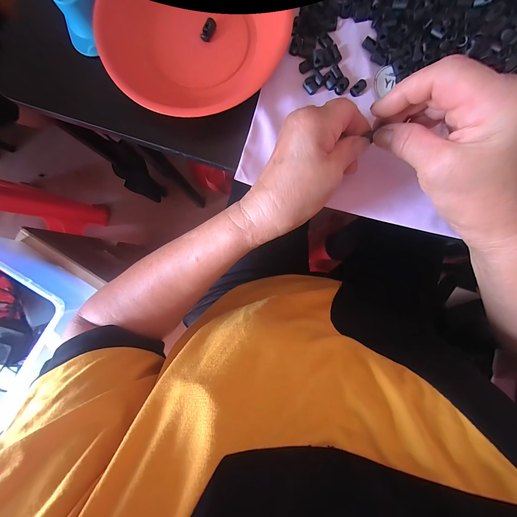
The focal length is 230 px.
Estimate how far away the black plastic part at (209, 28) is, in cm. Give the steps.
Edge pixels: (214, 19), (203, 41)
Real span ≈ 2.6 cm
Span in pixels = √((214 - 203)² + (41 - 19)²) = 25 px
Depth = focal length × real span / span in pixels = 230 × 2.6 / 25 = 23.9 cm
